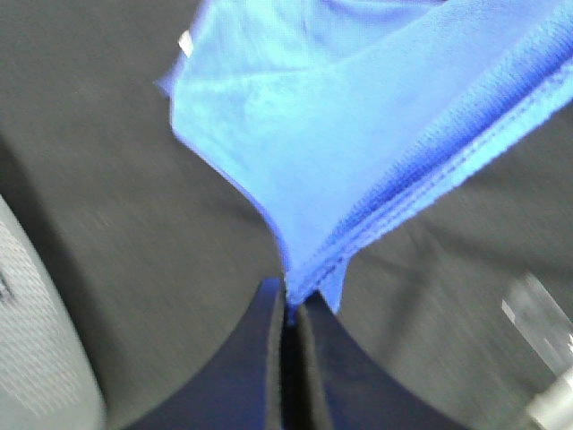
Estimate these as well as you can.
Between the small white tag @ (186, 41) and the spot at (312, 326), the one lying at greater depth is the small white tag @ (186, 41).
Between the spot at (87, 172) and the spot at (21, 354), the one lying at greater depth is the spot at (87, 172).
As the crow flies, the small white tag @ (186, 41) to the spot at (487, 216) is 38cm.
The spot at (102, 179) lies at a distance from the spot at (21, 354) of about 20cm.
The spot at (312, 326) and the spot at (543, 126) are 47cm apart.
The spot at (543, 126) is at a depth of 47cm.
